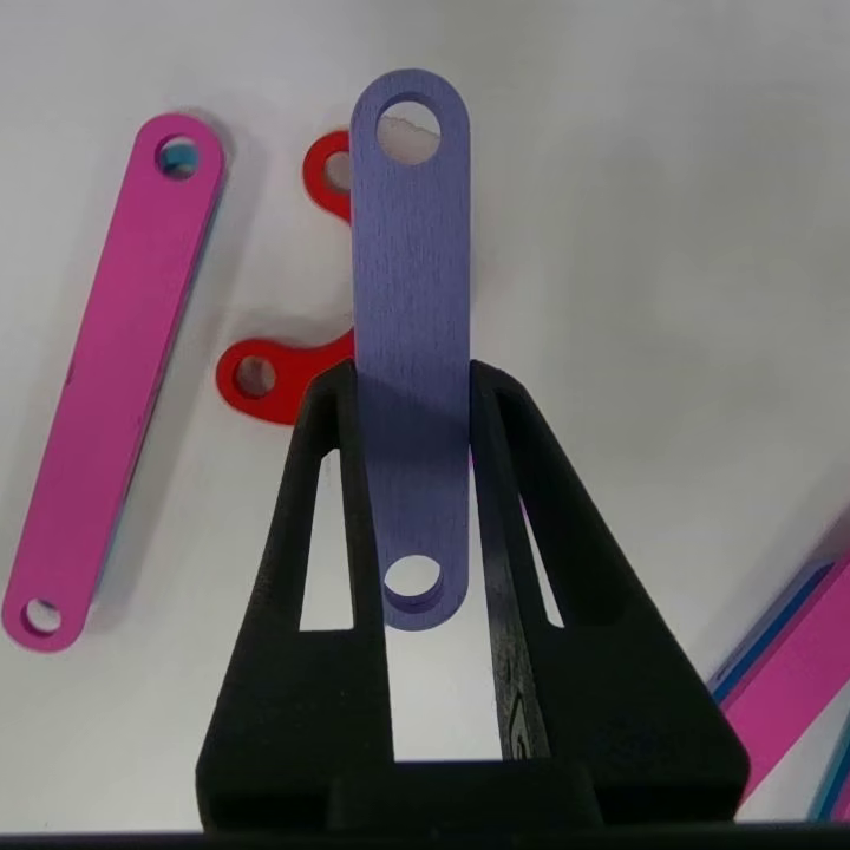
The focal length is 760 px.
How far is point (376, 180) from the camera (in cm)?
12.1
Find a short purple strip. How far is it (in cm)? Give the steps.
Pixel: (410, 259)
Endpoints: (354, 350), (469, 350)
Size in the image = 469 − 354 = 115 px
Actual size ≈ 1.9 cm
Depth = focal length × actual size / size in the image = 760 × 1.9 / 115 = 12.6 cm
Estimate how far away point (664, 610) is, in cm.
19.4
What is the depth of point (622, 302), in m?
0.18
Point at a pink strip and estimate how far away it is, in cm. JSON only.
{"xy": [115, 379], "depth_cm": 17.4}
